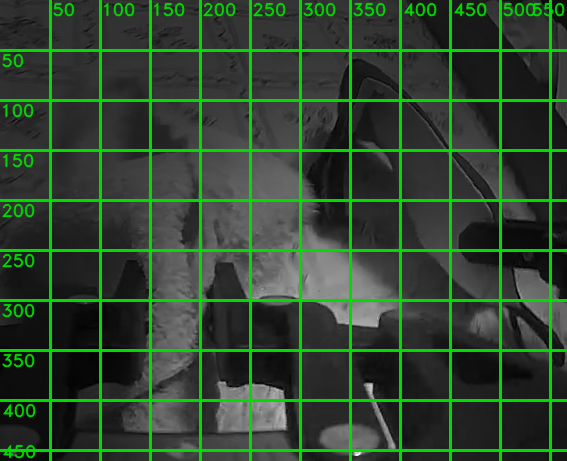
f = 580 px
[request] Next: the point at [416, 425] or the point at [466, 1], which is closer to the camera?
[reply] Going with the point at [416, 425].
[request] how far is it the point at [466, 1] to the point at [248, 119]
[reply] 23cm or so.
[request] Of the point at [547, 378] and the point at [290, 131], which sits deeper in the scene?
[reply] I'd go with the point at [290, 131].
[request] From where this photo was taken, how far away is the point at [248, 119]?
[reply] It's about 37cm away.
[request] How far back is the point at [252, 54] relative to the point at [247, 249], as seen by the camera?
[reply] 25cm behind.
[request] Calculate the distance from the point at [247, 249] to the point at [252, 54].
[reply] It's about 29cm.
